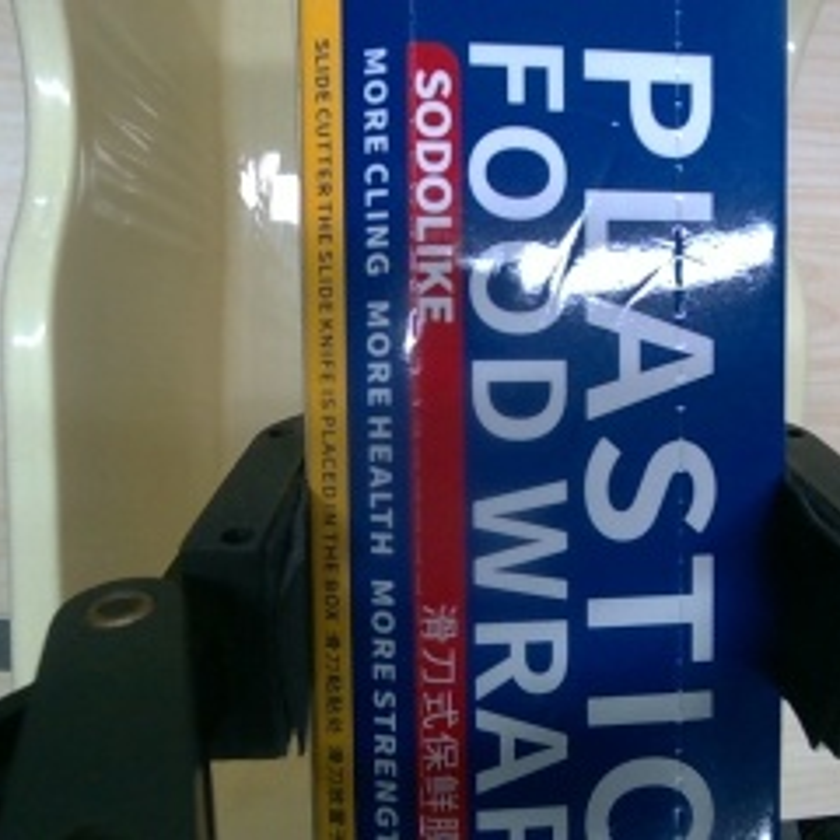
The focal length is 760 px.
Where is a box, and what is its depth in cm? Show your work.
Location: (547, 138)
Opposite edges: (309, 418), (782, 418)
Size in pixels = 782 - 309 = 473 px
Physical size: about 5.3 cm
Distance = focal length * physical size / size in pixels = 760 * 5.3 / 473 = 8.5 cm
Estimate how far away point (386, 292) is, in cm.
8.2
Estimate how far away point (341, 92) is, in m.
0.08
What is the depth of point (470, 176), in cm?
8.2
